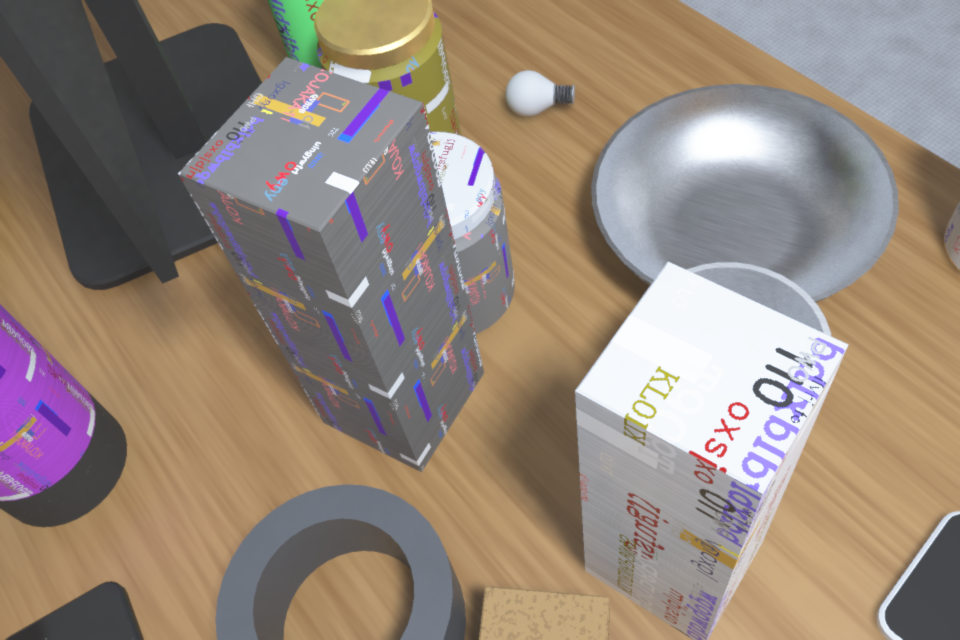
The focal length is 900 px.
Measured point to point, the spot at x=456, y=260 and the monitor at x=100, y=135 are 6.5 inches apart.
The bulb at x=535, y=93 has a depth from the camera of 24.1 inches.
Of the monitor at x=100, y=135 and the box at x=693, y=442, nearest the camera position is the box.
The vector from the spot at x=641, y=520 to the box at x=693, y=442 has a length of 3.2 inches.
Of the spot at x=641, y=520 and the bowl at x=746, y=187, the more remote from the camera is the bowl at x=746, y=187.
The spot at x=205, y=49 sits 27.7 inches from the camera.
